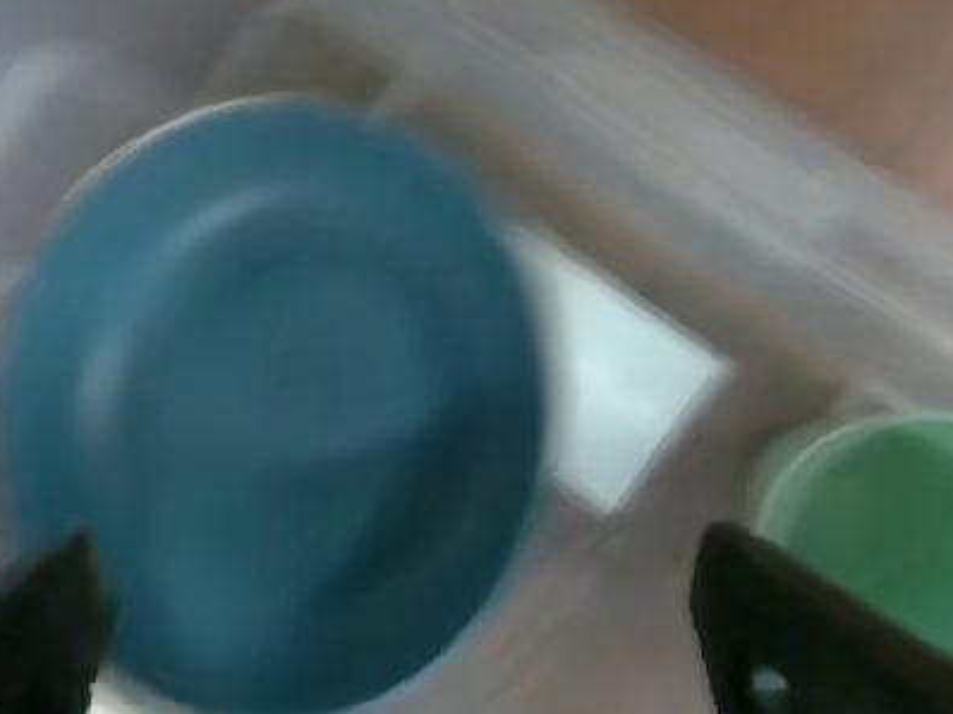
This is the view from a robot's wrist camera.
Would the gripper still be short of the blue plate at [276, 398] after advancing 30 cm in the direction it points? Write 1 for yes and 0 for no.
0
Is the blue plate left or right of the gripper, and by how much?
left: 5.2 cm
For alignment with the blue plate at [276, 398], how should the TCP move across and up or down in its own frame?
left: 5.2 cm, then down: 10.2 cm
